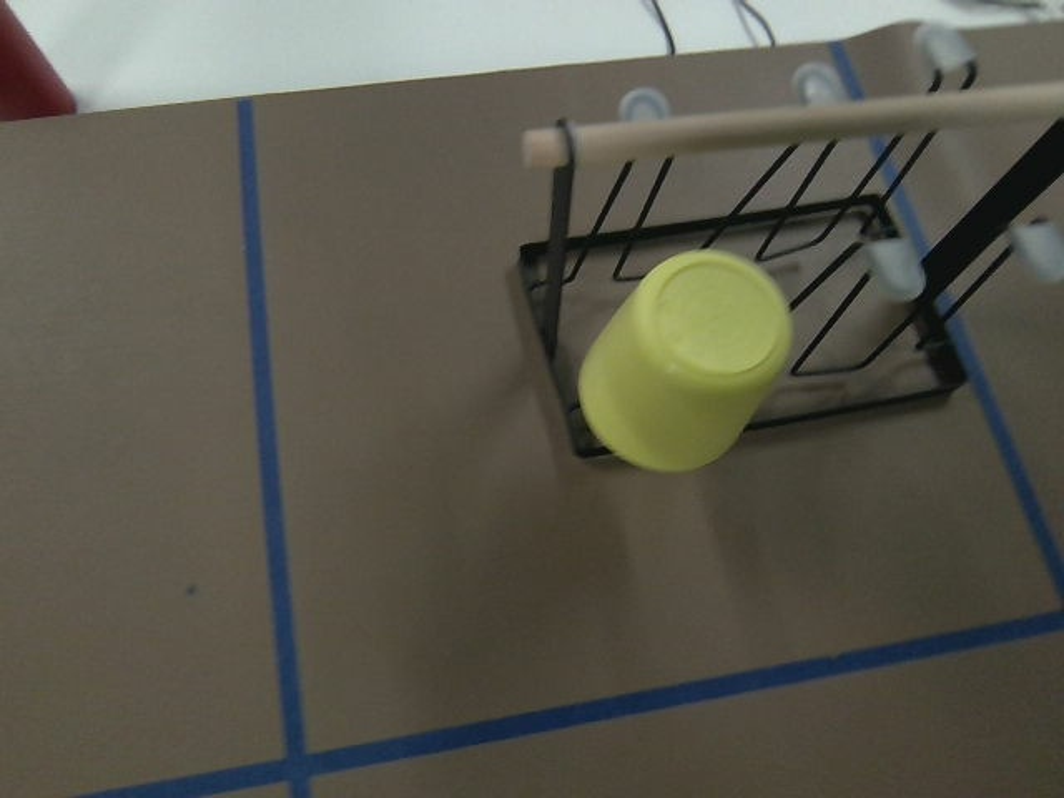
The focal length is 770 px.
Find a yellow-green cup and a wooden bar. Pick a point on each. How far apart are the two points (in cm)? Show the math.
Yellow-green cup: pixel (685, 359), depth ≈ 26.8 cm
Wooden bar: pixel (782, 128), depth ≈ 28.1 cm
Offset in the image plane ≈ 9.3 cm
Depth offset = 28.1 - 26.8 = 1.3 cm
Straight-line distance = √(offset in the image plane² + depth offset²) = √(9.3² + 1.3²) = 9.4 cm
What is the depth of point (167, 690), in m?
0.373
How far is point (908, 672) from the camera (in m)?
0.389
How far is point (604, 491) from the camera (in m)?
0.416
